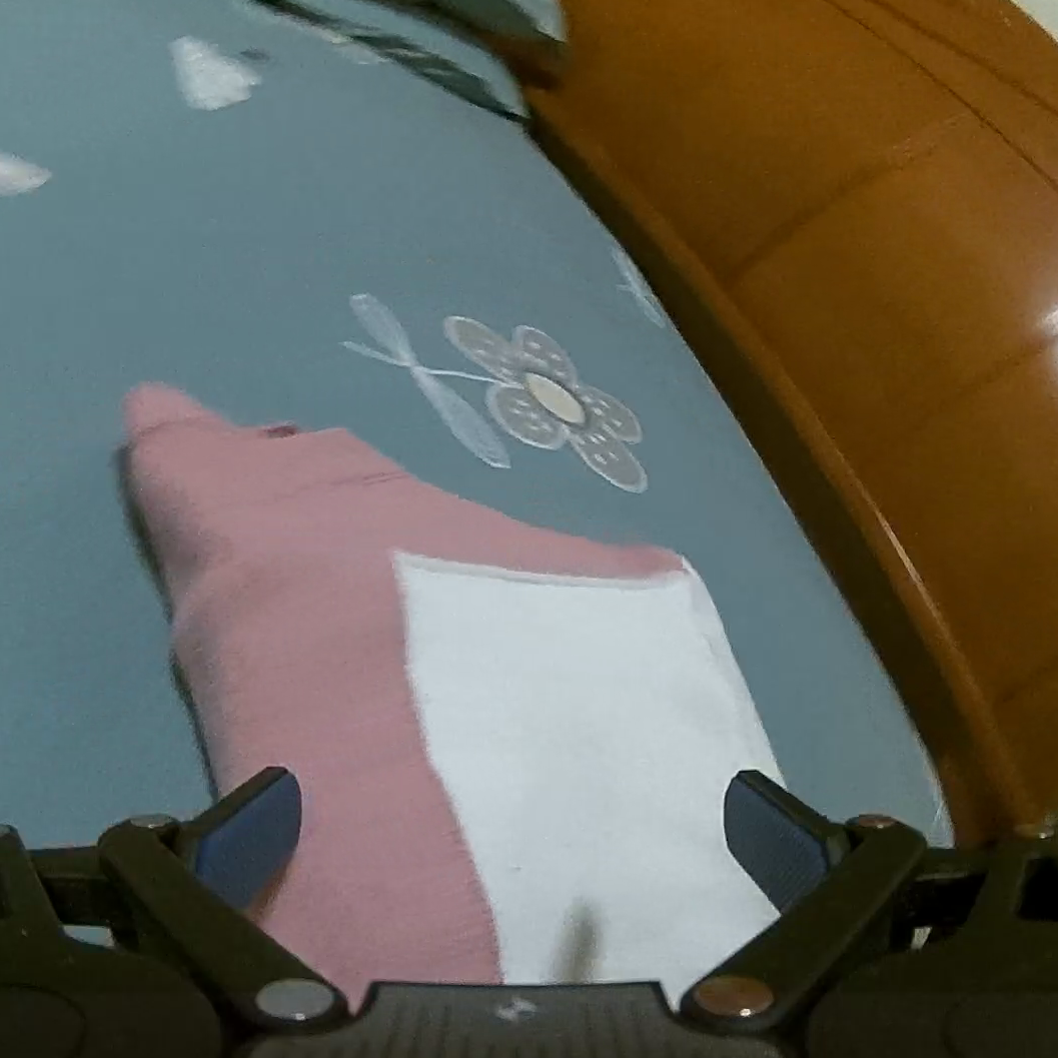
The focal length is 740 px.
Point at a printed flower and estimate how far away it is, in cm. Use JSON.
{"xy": [542, 404], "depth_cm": 47.3}
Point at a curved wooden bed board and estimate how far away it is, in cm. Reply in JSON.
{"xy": [1036, 413], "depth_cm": 55.0}
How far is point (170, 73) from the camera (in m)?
0.40
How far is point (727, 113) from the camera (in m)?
0.74
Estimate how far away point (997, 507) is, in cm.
57.6
